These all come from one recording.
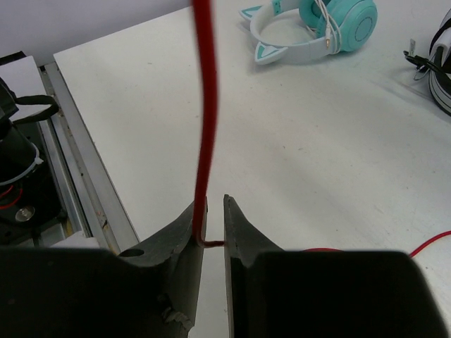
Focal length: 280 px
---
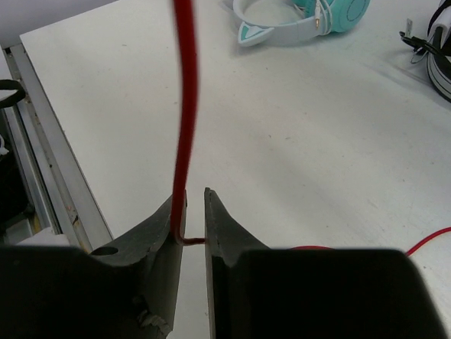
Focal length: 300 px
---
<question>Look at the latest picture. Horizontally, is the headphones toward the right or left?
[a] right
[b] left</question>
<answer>a</answer>
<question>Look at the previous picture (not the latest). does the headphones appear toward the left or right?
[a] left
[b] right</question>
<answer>b</answer>
